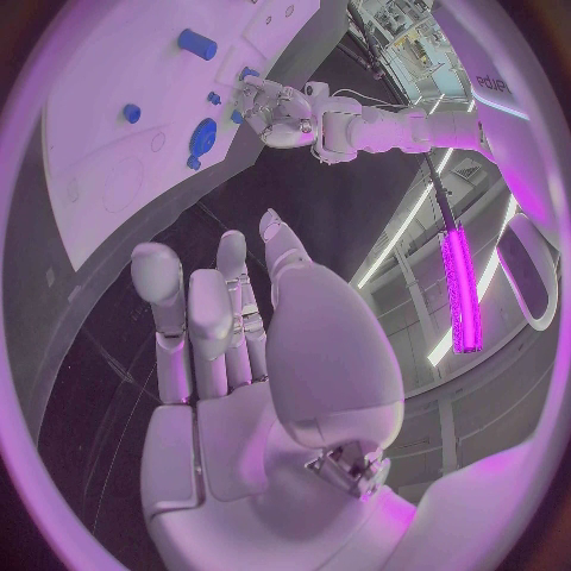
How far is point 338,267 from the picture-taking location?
4.248 feet

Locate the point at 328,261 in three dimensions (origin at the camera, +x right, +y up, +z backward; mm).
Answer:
(397, 156, -1261)

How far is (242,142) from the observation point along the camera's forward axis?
41.1 centimetres

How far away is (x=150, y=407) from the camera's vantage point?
0.456 m

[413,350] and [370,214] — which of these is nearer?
[370,214]

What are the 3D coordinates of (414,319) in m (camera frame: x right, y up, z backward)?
(2.156, -0.443, -2.017)

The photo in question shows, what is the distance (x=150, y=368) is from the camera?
0.525m

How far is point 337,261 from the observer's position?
50.07 inches

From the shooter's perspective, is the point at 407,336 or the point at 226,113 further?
the point at 407,336

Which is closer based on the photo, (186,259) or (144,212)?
(144,212)

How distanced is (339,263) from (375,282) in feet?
6.583

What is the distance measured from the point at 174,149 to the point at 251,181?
0.842 meters

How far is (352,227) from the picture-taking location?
117.2 centimetres

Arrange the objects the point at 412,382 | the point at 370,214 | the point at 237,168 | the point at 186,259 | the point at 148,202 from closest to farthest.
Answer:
the point at 148,202 < the point at 237,168 < the point at 186,259 < the point at 370,214 < the point at 412,382

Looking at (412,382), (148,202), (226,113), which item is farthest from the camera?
(412,382)

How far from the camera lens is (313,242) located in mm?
1182

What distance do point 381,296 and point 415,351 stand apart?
3.282 ft

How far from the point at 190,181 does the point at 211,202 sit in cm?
72.1

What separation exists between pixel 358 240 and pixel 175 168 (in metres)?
1.319

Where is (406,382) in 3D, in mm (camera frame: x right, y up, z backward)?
(2055, -1274, -1950)

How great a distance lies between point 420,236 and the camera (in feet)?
8.394

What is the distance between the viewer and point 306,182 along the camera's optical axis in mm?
996

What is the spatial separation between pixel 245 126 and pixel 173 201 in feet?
0.828
